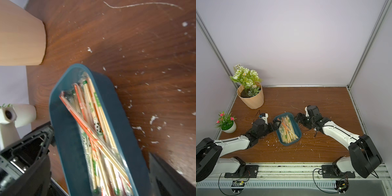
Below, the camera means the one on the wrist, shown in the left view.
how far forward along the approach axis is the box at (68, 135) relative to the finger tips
12.6 centimeters
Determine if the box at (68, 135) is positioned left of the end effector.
yes
